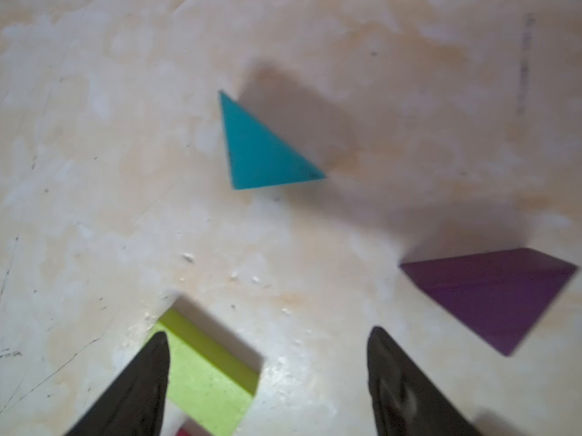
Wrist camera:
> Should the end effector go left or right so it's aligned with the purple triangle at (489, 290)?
Right
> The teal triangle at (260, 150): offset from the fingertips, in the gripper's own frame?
Left 1 mm, then up 43 mm, then forward 56 mm
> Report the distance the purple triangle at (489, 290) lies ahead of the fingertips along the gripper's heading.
25 mm
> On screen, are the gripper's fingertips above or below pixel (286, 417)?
Above
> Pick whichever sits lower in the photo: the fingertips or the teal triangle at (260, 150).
The fingertips
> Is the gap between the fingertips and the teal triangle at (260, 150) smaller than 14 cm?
Yes
